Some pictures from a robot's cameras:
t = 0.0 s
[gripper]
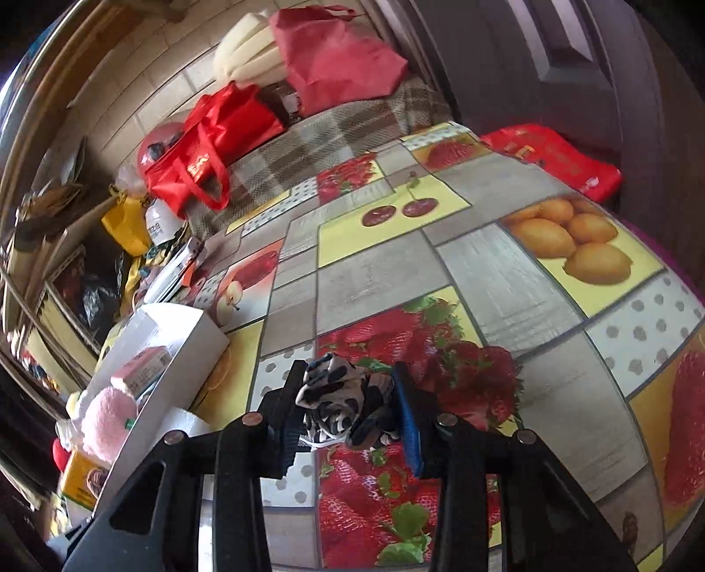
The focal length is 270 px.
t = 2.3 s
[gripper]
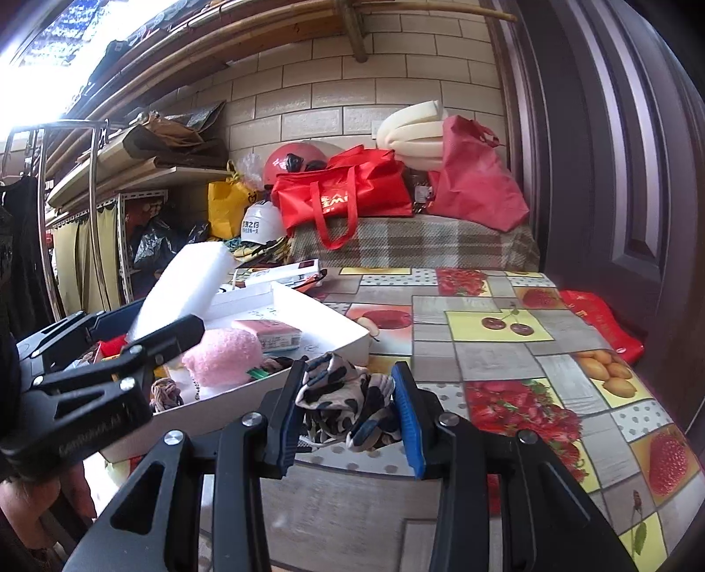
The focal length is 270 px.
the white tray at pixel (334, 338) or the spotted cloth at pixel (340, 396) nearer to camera spotted cloth
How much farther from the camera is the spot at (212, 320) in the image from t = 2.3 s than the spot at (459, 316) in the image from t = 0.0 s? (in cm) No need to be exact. 23
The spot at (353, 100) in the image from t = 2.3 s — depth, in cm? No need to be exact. 90
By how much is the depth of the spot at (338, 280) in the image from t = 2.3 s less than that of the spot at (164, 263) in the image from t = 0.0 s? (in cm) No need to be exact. 16
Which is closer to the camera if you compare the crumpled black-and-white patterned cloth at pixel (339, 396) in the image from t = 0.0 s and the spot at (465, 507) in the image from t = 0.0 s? spot at (465, 507) in the image from t = 0.0 s
